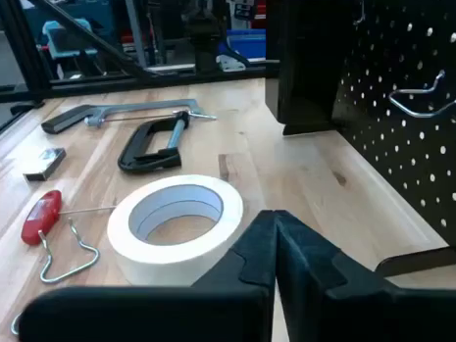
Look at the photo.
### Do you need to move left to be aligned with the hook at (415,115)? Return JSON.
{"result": false}

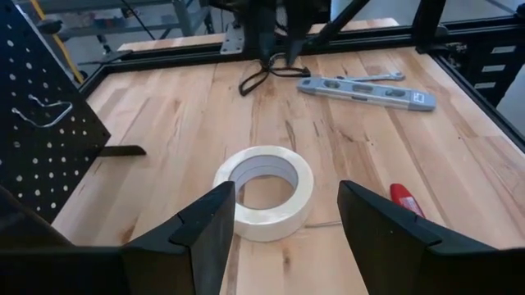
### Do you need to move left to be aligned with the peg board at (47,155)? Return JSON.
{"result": true}

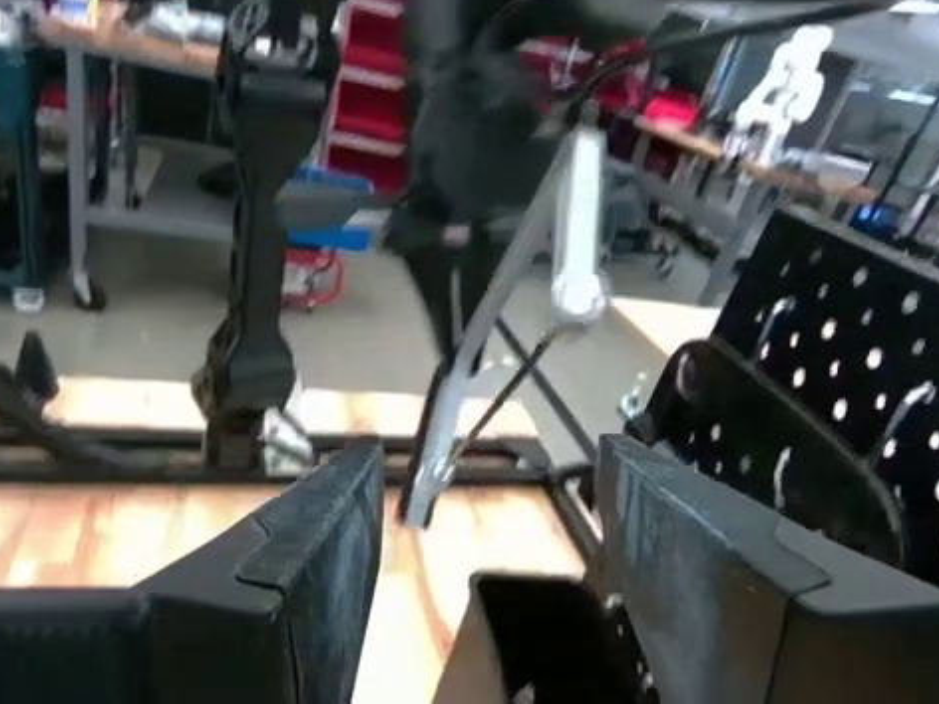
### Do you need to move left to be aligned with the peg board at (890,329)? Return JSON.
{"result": false}

